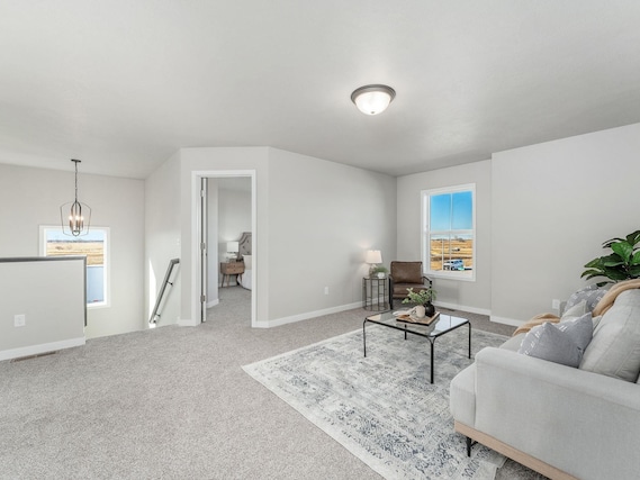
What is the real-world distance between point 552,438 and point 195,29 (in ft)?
9.86

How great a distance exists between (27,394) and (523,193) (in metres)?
5.83

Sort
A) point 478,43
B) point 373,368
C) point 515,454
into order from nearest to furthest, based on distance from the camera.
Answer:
point 515,454 < point 478,43 < point 373,368

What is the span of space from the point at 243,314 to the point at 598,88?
17.3 feet

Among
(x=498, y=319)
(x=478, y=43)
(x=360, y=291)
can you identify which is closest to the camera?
(x=478, y=43)

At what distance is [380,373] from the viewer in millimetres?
2789

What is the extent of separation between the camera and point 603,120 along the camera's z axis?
3131 millimetres

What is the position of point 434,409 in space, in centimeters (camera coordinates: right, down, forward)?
(86, 126, 219)

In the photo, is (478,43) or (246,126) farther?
(246,126)

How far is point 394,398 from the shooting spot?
2366 mm

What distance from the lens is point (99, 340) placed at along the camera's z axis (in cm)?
384

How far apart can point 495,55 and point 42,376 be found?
184 inches

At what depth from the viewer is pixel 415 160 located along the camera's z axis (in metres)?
4.91

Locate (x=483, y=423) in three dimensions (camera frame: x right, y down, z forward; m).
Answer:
(0.92, 1.03, 1.64)

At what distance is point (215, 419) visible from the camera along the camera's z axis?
2.17 meters

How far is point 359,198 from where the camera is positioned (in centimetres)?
552

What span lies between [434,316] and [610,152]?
2.89 m

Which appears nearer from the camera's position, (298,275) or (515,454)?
(515,454)

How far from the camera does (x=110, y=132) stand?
12.4ft

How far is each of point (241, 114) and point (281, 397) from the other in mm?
2743

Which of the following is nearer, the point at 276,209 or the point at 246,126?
the point at 246,126

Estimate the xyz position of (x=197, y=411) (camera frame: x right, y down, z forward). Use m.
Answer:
(-0.90, 1.28, 2.28)

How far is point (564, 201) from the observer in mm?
3748
